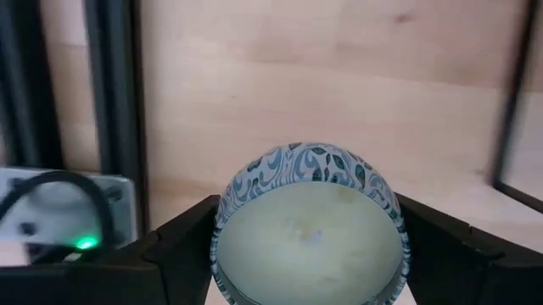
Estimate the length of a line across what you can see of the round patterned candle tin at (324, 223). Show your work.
True span ≈ 5.5 cm
Edge pixels: (215, 223), (404, 223)
Span in pixels = 404 - 215 = 189 px
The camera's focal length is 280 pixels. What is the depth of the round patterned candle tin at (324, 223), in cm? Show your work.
Distance from the camera = focal length * true span / span in pixels = 280 * 5.5 / 189 = 8.1 cm
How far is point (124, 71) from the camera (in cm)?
16.1
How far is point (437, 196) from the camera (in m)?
0.203
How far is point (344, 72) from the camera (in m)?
0.172
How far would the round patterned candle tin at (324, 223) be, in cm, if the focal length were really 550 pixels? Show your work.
Distance from the camera = focal length * true span / span in pixels = 550 * 5.5 / 189 = 16.0 cm
